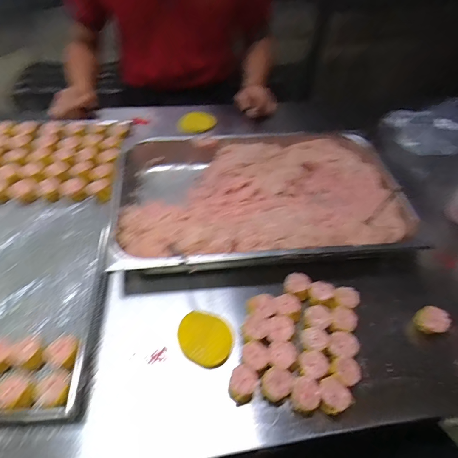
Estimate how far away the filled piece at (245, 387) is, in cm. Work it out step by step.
Opposite edges: (250, 367), (234, 401)
True size ≈ 4.9 cm
Size in pixels = √((250 − 234)² + (401 − 367)²) = 38 px
Focal length ≈ 330 px
Depth = focal length × true size / size in pixels = 330 × 4.9 / 38 = 42.6 cm
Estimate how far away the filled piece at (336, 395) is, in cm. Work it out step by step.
Opposite edges: (333, 374), (333, 415)
True size ≈ 5.2 cm
Size in pixels = 415 − 374 = 41 px
Depth = focal length × true size / size in pixels = 330 × 5.2 / 41 = 41.9 cm
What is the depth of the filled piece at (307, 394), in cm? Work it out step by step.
Opposite edges: (305, 376), (305, 413)
True size ≈ 4.8 cm
Size in pixels = 413 − 376 = 37 px
Depth = focal length × true size / size in pixels = 330 × 4.8 / 37 = 42.8 cm
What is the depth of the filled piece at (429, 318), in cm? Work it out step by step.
Opposite edges: (412, 320), (451, 320)
True size ≈ 5.9 cm
Size in pixels = 451 − 412 = 39 px
Depth = focal length × true size / size in pixels = 330 × 5.9 / 39 = 49.9 cm
